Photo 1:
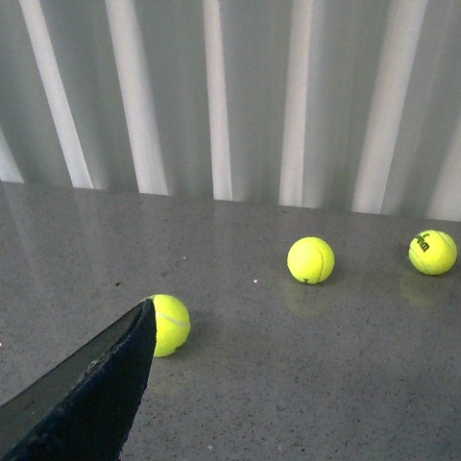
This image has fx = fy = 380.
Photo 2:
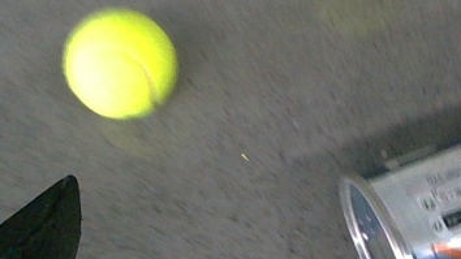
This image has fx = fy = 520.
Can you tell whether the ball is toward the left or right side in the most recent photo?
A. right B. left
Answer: B
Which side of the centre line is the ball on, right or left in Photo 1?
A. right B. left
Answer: A
